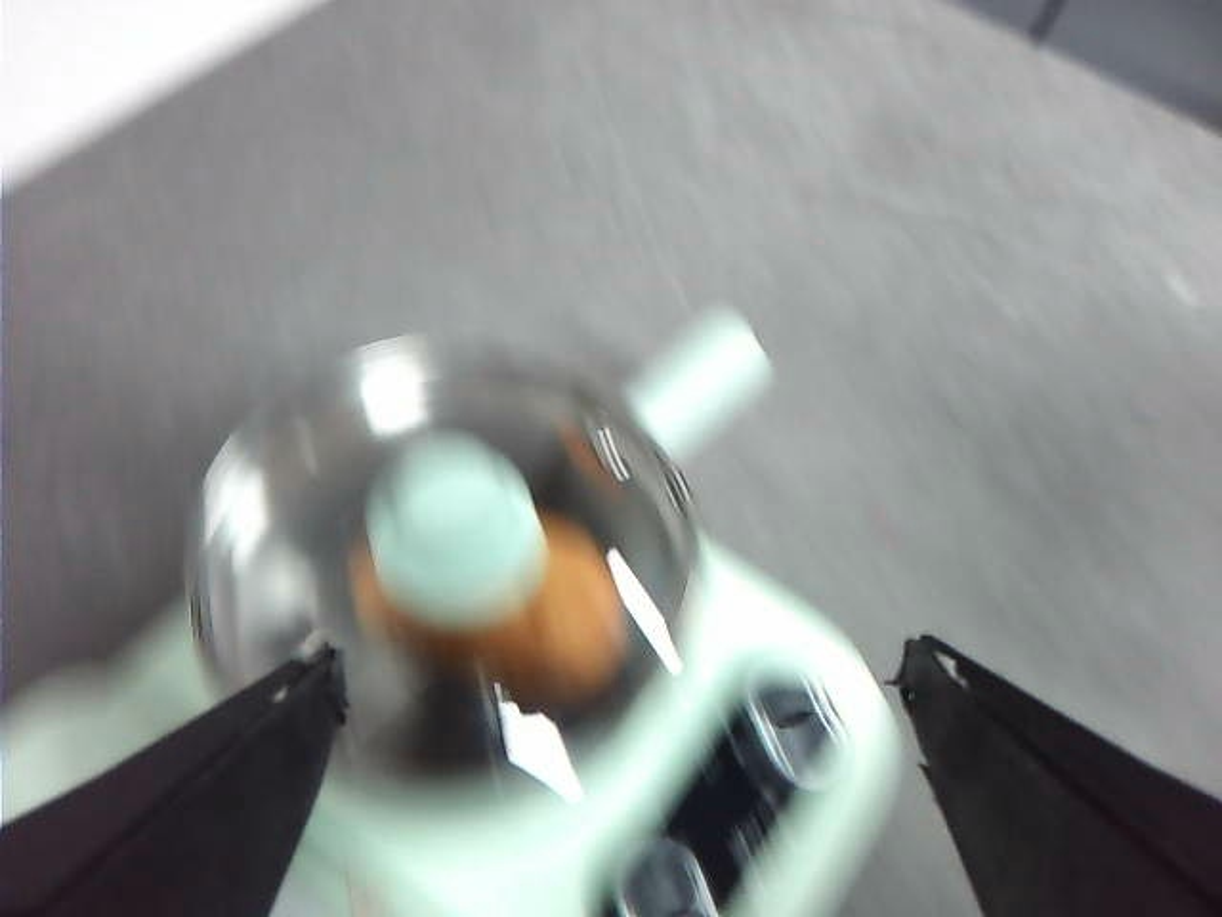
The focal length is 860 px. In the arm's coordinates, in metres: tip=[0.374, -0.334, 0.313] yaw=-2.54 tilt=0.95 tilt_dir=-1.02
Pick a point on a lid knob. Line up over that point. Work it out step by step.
Lid knob: pixel (453, 530)
Going straight down, the gripper lands at: (594, 894)
Offset right in the image ≈ -0.042 m
Offset up in the image ≈ 0.071 m
Image right, in the arm's axes = (cos(yaw), sin(yaw)) = (cos(-2.54), sin(-2.54)) = (-0.824, -0.566)
Image up, in the arm's axes = (-sin(yaw), cos(yaw)) = (0.566, -0.824)
Move = offset right * image right + offset up * image up = -0.042 * (-0.824, -0.566) + 0.071 * (0.566, -0.824) = (0.075, -0.035) m
Target = tip + move = (0.374, -0.334) + (0.075, -0.035) = (0.449, -0.369) m
Distance to move = sqrt(0.075^2 + (-0.035)^2) = 0.083 m
Lined up before moving (within 0.02 m)? 0.083 >= 0.02, so no
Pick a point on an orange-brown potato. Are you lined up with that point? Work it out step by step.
Orange-brown potato: pixel (564, 627)
Going straight down, the gripper lands at: (594, 894)
Offset right in the image ≈ -0.013 m
Offset up in the image ≈ 0.065 m
Image right, in the arm's axes = (cos(yaw), sin(yaw)) = (cos(-2.54), sin(-2.54)) = (-0.824, -0.566)
Image up, in the arm's axes = (-sin(yaw), cos(yaw)) = (0.566, -0.824)
Move = offset right * image right + offset up * image up = -0.013 * (-0.824, -0.566) + 0.065 * (0.566, -0.824) = (0.048, -0.046) m
Target = tip + move = (0.374, -0.334) + (0.048, -0.046) = (0.422, -0.380) m
Distance to move = sqrt(0.048^2 + (-0.046)^2) = 0.066 m
Lined up (within 0.02 m)? 0.066 >= 0.02, so no
